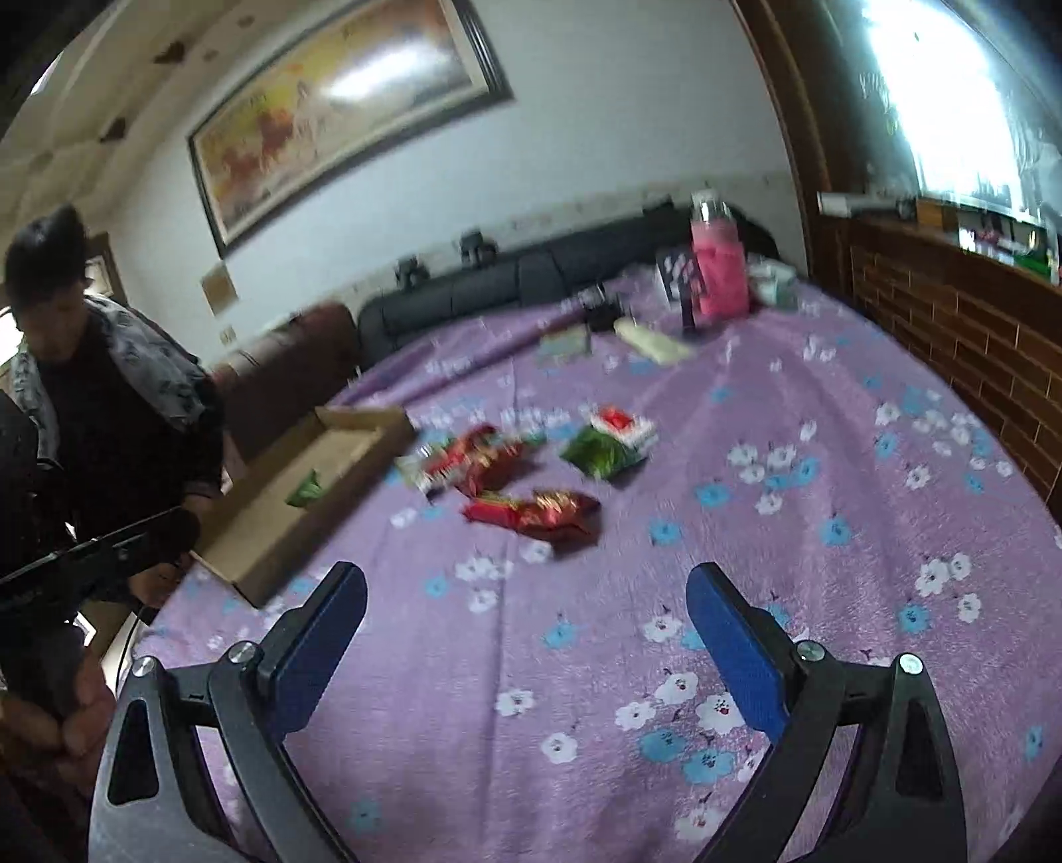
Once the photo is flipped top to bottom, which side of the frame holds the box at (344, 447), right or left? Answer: Left.
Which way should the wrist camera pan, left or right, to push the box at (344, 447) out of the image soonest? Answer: Right.
